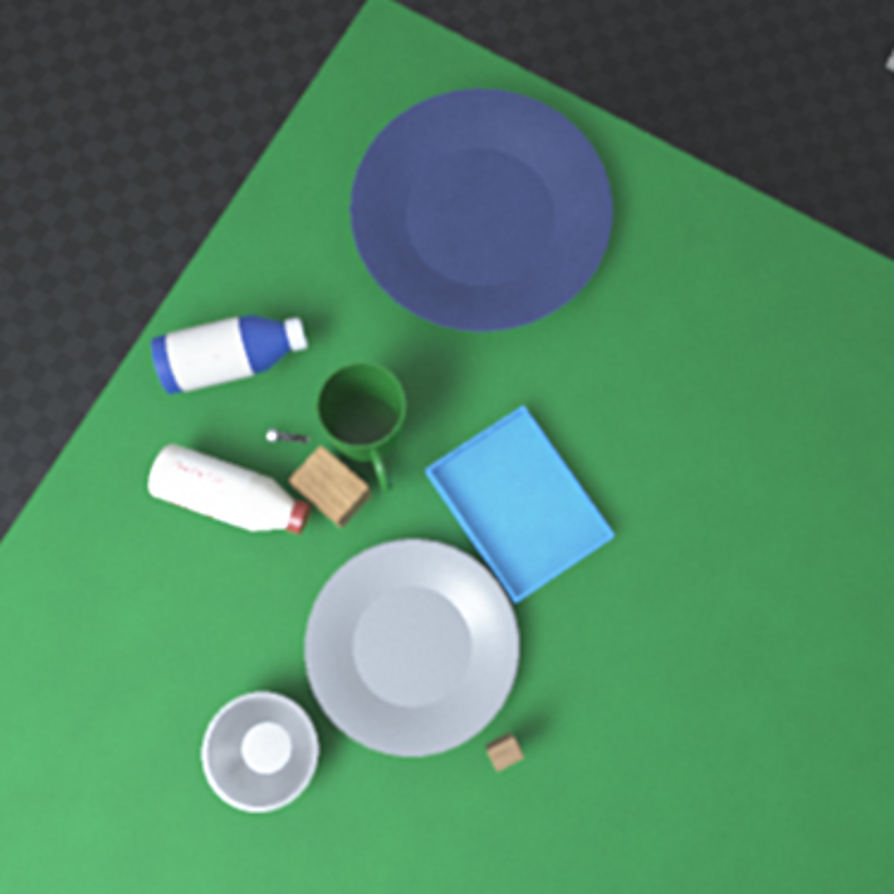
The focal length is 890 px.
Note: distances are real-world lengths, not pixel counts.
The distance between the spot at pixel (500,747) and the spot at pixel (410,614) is 15.2 cm.
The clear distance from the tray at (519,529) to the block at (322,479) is 5.8 cm.
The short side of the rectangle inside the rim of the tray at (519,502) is 11.0 cm.
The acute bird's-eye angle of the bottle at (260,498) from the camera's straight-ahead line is 72°.
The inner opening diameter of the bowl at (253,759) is 9.8 cm.
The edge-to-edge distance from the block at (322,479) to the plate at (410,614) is 3.4 cm.
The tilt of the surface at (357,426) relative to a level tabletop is 0°.
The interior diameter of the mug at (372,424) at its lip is 7.7 cm.
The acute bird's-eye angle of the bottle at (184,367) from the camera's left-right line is 14°.
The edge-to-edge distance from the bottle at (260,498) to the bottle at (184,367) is 5.1 cm.
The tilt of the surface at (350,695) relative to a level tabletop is 22°.
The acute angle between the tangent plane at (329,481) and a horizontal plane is 0°.
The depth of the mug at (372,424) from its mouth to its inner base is 8.0 cm.
